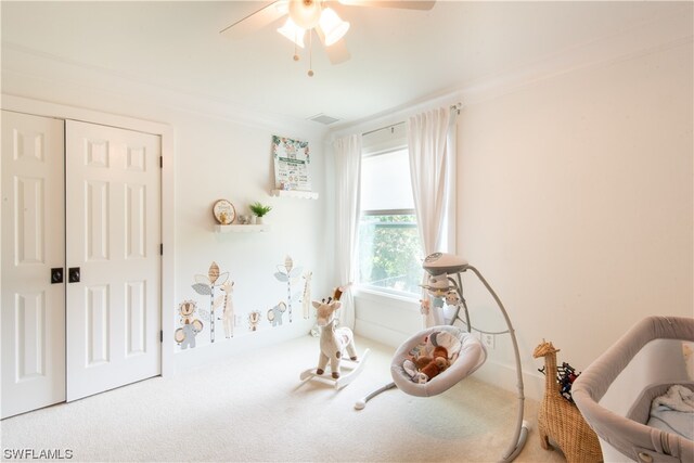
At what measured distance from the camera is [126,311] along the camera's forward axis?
2.48m

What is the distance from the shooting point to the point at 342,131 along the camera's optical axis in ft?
12.3

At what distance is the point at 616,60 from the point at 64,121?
3756mm

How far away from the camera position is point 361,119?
3416 mm

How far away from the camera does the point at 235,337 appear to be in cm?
308

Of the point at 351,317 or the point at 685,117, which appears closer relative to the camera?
the point at 685,117

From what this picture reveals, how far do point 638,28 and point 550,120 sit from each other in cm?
61

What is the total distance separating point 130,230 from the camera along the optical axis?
2.49 m

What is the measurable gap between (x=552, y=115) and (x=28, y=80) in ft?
12.0

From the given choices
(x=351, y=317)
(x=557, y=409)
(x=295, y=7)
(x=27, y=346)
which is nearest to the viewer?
(x=295, y=7)

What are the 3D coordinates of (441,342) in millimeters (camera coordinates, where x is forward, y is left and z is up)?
(2225, -692, -806)

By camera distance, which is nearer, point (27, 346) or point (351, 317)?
point (27, 346)

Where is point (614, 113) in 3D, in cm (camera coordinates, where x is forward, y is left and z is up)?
(194, -170, 75)

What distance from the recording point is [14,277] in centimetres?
206

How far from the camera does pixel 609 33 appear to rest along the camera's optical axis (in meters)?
1.83

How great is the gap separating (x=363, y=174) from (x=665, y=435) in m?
3.10

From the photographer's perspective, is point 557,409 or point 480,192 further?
point 480,192

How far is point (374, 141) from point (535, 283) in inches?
82.3

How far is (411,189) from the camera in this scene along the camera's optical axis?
311 cm

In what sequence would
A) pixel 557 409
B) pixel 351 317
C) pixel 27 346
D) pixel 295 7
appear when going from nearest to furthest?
pixel 295 7
pixel 557 409
pixel 27 346
pixel 351 317

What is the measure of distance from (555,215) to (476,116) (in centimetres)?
102

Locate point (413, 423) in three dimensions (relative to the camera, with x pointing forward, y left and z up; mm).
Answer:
(2004, -438, -1260)

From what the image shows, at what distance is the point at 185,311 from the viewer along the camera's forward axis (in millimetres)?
2783
